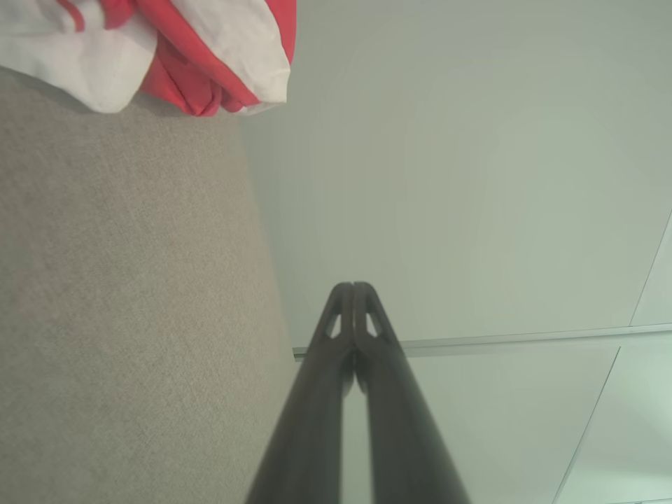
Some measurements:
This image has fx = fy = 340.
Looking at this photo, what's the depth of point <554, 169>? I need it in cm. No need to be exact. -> It's about 73 cm away.
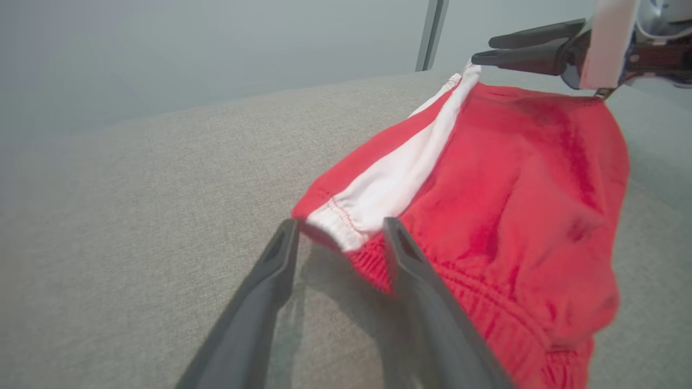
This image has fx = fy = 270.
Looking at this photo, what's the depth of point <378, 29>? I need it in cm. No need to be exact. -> It's about 61 cm away.
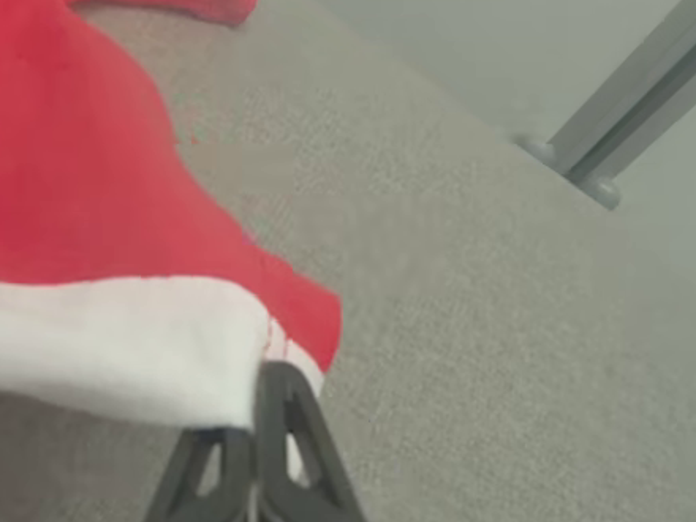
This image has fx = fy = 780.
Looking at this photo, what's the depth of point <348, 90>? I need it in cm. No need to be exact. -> It's about 34 cm away.
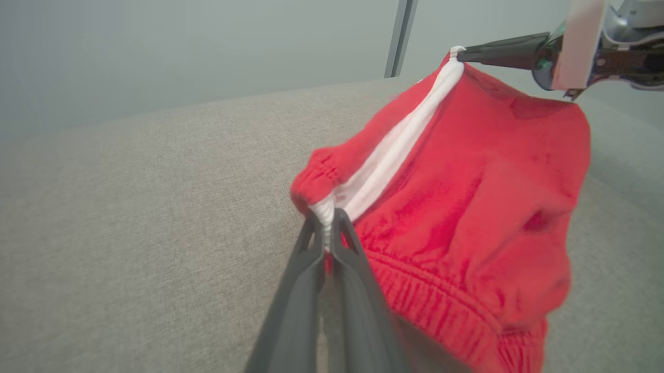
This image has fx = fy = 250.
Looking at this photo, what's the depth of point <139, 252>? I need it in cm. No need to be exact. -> It's about 13 cm away.
